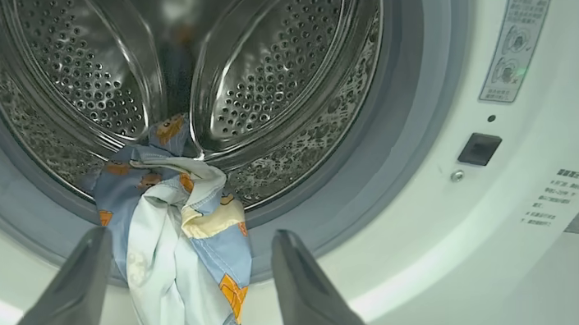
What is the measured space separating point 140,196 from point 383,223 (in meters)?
0.200

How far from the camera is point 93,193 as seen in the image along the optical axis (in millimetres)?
347

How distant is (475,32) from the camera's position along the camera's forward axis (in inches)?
9.79

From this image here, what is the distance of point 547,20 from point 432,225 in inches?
5.84

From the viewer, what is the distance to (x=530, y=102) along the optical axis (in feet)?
0.915

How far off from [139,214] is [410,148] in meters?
0.198

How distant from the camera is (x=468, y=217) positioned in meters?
0.321

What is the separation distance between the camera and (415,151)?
281 mm

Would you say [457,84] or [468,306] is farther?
[468,306]

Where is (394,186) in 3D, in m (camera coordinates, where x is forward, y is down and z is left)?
(0.297, 0.018, -0.072)

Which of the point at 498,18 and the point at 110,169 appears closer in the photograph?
the point at 498,18

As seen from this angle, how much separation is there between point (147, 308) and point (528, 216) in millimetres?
279

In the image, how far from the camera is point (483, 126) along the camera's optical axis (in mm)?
285

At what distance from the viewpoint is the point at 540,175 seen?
0.296m

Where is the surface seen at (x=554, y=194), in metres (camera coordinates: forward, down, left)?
(0.309, 0.023, -0.180)

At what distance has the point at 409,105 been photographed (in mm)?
267

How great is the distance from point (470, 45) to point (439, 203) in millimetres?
114

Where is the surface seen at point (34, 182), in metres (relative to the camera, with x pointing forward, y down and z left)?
(0.291, 0.015, 0.201)

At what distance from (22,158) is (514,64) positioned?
0.342 meters

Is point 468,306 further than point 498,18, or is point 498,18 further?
point 468,306

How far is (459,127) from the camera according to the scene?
282 mm
